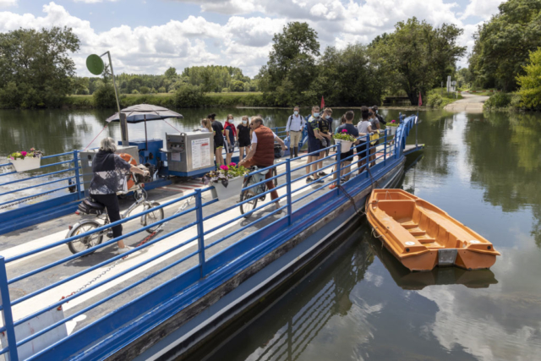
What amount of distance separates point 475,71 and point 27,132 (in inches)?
2420

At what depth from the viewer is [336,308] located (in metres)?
6.46

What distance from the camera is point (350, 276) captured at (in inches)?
297

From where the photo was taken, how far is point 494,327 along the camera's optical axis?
574 cm

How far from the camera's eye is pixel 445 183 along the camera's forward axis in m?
14.2

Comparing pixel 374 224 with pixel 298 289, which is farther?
pixel 374 224

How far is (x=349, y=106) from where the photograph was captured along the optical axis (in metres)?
65.2

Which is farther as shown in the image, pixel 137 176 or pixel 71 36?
pixel 71 36

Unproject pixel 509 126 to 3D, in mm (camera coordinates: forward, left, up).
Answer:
(32188, -19633, 4448)

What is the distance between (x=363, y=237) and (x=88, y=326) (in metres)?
6.88

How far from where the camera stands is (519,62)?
48.7 metres

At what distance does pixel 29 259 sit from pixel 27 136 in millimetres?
30489

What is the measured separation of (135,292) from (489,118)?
140 ft

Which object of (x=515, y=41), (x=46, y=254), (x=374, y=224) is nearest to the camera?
(x=46, y=254)

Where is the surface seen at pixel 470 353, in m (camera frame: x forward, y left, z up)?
(5.18, -2.64, -2.29)

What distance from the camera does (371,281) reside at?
731 centimetres

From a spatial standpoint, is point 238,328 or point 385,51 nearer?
point 238,328

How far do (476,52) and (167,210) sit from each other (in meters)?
79.5

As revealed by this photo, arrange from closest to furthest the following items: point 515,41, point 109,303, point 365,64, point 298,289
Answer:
1. point 109,303
2. point 298,289
3. point 515,41
4. point 365,64

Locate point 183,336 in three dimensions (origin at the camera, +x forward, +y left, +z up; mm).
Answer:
(4531, 1013, -1810)

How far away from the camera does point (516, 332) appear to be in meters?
5.59

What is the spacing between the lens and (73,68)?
70.8 m

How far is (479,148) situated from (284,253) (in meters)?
19.6
